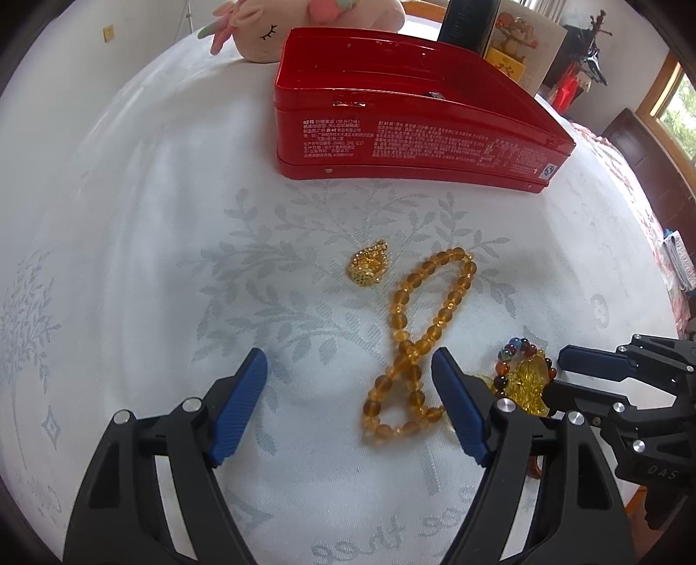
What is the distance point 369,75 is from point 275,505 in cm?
41.9

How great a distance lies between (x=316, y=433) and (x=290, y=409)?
1.7 centimetres

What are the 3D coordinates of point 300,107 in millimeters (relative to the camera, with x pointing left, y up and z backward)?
(27, 97, -120)

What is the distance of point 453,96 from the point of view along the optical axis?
272mm

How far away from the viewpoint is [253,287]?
0.135 meters

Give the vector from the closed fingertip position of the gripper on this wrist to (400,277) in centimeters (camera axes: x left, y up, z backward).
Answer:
(-2.9, 4.0, -1.6)

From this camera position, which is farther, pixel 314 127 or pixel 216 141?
pixel 216 141

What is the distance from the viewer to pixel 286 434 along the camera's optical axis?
0.106 metres

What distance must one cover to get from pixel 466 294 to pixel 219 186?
0.177 metres

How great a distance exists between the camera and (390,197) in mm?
171

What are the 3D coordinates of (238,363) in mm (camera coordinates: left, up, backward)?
(54, -38, -118)

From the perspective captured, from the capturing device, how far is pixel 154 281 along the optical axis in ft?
0.426

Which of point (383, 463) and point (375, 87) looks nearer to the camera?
point (383, 463)

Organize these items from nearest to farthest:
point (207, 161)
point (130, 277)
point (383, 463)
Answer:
point (383, 463), point (130, 277), point (207, 161)

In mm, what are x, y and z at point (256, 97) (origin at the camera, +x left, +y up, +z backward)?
(99, 203, -221)

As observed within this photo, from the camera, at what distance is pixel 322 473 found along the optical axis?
100 mm

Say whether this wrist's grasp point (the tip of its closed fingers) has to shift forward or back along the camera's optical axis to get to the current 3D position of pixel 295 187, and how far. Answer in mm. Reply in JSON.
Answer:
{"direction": "forward", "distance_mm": 37}

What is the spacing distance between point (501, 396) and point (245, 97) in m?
0.342

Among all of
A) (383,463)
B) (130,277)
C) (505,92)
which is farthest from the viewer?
(505,92)

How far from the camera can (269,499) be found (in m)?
0.091

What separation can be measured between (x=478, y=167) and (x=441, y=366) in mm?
155

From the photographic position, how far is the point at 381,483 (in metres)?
0.100

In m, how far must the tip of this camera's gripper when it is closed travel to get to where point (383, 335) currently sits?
0.020

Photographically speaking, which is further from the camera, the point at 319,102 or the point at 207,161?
the point at 207,161

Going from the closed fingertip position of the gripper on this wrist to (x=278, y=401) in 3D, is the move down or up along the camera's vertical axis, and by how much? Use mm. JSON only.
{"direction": "down", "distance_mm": 19}

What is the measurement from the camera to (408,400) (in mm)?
118
